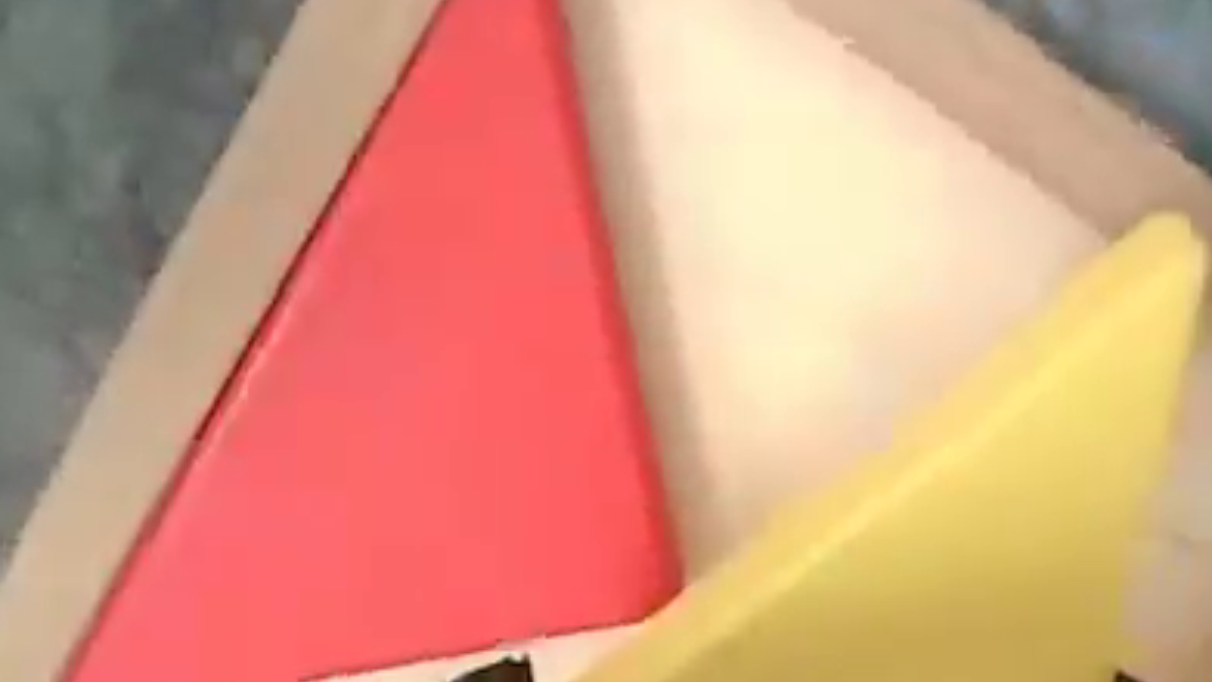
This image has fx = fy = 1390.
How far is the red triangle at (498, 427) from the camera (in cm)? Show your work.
True size ≈ 4.5 cm
Endpoints: (277, 302), (668, 523)
Apparent size = √((668 - 277)² + (523 - 302)²) = 449 px
Depth = focal length · true size / apparent size = 1390 · 4.5 / 449 = 13.9 cm
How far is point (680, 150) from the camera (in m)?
0.14
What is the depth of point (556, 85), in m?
0.14
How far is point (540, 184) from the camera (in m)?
0.14
